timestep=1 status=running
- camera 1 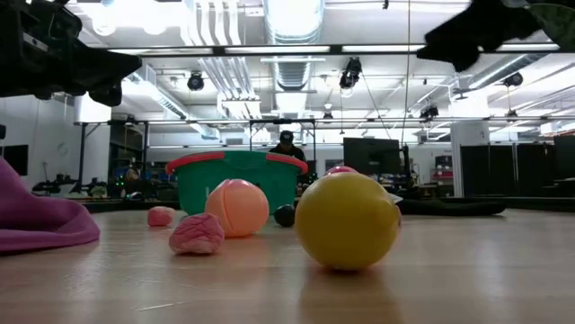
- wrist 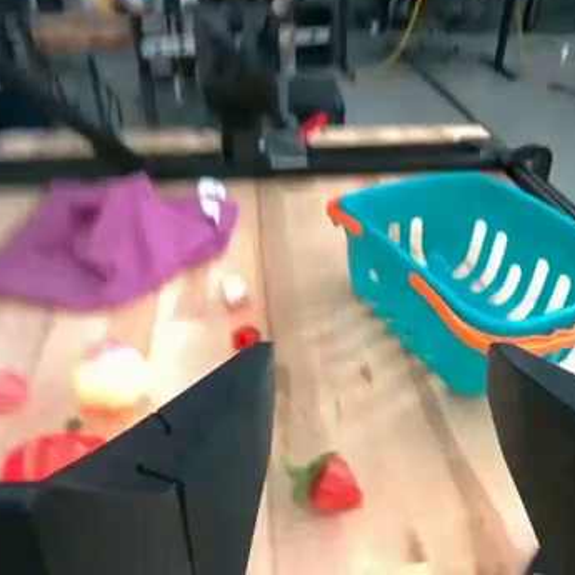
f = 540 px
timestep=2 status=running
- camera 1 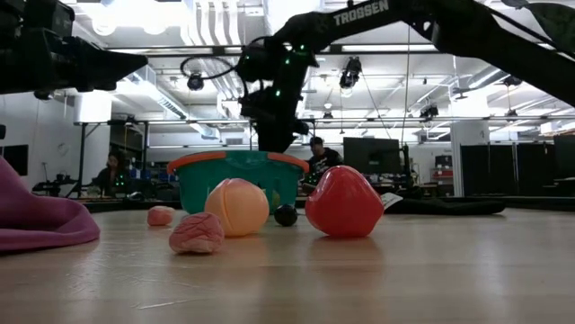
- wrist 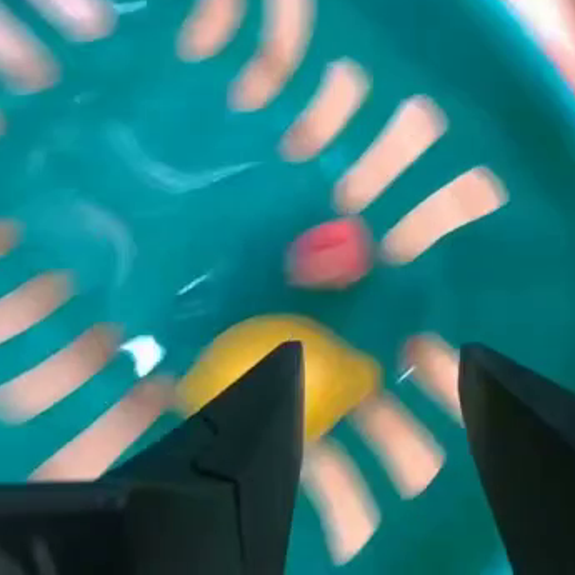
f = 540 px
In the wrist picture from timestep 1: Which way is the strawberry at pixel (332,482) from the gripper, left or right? left
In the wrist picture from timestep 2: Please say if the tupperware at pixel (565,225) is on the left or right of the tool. right
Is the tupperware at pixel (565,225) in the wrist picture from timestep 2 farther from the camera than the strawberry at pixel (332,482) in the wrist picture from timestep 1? No
